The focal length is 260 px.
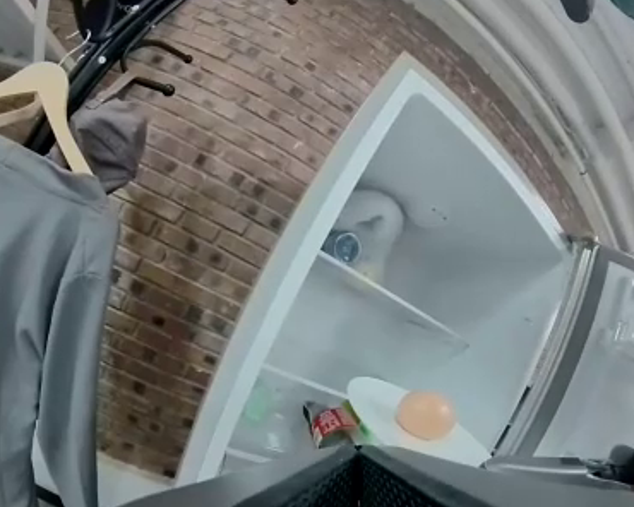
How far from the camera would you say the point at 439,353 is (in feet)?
1.762

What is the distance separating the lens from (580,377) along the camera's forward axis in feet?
0.783

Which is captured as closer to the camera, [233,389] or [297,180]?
[233,389]

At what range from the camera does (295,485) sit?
60mm

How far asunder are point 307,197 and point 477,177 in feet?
0.925

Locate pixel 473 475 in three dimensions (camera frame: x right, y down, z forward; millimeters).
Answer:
(51, 71, 54)

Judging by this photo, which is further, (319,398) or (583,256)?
(319,398)

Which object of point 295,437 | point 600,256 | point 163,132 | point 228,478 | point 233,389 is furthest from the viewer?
point 163,132

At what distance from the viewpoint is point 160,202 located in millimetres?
746

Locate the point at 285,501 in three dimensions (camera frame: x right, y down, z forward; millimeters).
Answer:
(-12, 67, 51)

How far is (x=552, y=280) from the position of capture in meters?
0.373

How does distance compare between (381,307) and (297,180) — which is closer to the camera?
(381,307)

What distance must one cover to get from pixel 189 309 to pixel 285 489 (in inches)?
30.79

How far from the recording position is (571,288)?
33.0 centimetres

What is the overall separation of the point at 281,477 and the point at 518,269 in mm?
596

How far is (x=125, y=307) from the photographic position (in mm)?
698

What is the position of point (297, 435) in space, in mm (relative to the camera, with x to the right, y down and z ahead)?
(-73, 507, 616)

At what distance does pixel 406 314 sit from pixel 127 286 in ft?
2.750

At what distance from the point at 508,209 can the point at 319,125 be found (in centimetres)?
67.3

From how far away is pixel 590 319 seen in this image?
0.892ft

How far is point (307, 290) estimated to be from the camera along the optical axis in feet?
2.229

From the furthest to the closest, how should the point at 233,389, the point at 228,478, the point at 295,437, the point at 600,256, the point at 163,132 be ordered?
the point at 163,132 → the point at 295,437 → the point at 600,256 → the point at 233,389 → the point at 228,478

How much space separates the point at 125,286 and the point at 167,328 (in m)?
0.174
